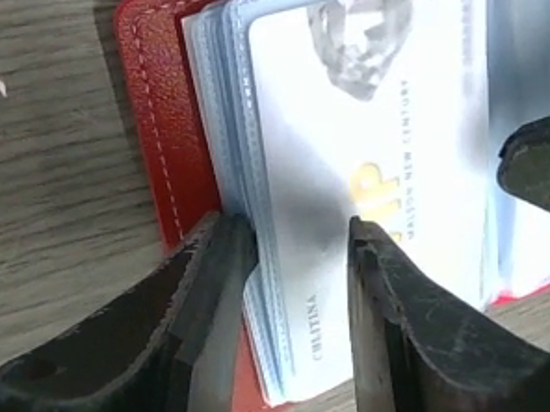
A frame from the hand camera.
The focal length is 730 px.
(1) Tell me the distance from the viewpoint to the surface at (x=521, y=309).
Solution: 8.2in
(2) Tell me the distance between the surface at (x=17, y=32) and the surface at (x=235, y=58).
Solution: 1.5in
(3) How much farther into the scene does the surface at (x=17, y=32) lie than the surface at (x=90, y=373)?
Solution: 2.0in
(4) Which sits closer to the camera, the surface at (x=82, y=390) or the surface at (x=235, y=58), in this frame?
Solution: the surface at (x=82, y=390)
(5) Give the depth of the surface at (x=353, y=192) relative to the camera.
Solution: 6.0in
